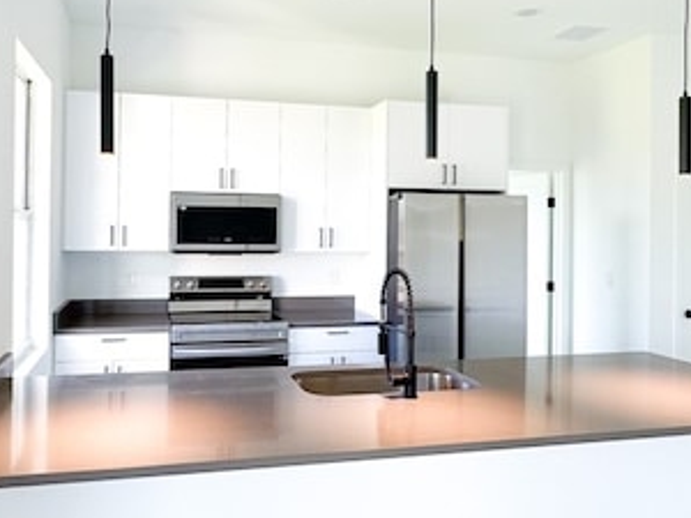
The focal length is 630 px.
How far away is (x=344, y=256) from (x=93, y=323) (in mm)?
1882

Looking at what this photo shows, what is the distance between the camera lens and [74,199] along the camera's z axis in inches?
153

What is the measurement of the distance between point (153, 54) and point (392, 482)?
3440 mm

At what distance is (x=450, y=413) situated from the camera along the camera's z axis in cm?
210

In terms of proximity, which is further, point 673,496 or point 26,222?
point 26,222

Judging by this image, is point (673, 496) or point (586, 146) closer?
point (673, 496)

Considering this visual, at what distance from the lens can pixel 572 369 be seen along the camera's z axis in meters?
2.84

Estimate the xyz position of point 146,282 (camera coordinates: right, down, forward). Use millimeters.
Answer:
(-1442, 159, 4398)

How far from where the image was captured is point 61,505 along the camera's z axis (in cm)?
176

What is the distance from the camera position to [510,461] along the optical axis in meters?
2.22

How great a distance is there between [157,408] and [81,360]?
74.5 inches

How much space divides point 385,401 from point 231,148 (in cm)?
251

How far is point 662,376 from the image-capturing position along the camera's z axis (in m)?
2.77

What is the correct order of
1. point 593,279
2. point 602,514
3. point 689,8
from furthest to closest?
point 593,279
point 689,8
point 602,514

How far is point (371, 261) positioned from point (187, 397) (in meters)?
2.56

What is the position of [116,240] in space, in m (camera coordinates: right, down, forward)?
(-1.51, -0.12, 3.98)

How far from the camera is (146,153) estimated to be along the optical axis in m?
4.01

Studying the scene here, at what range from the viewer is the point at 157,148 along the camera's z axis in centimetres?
404

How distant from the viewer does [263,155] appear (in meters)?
4.27

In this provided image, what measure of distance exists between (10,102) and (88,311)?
2.21 metres

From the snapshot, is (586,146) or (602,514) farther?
(586,146)

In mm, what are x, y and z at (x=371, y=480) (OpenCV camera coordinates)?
(68, 694, 2065)

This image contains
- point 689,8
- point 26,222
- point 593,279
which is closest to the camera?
point 26,222
